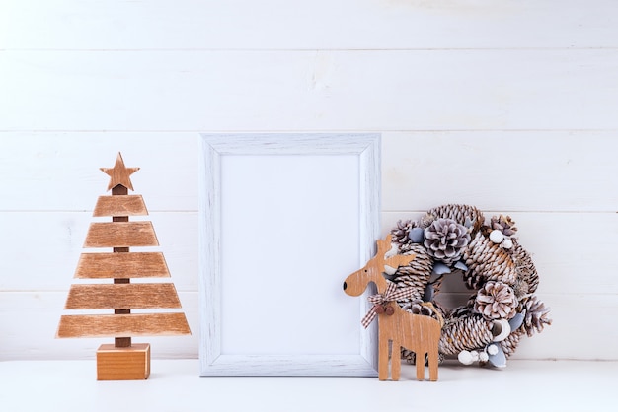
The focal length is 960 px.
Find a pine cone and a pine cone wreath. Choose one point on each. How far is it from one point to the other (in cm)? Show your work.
Pine cone: pixel (460, 215), depth ≈ 114.6 cm
Pine cone wreath: pixel (480, 275), depth ≈ 112.4 cm
Gap across the image ≈ 7.3 cm
Depth gap = 114.6 - 112.4 = 2.2 cm
Total distance = √(gap across the image² + depth gap²) = √(7.3² + 2.2²) = 7.6 cm
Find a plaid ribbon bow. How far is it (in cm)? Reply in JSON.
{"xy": [383, 300], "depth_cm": 106.2}
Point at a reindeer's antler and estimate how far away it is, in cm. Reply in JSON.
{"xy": [392, 259], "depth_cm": 108.1}
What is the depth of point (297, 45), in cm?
119.2
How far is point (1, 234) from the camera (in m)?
1.19
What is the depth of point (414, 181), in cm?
119.3
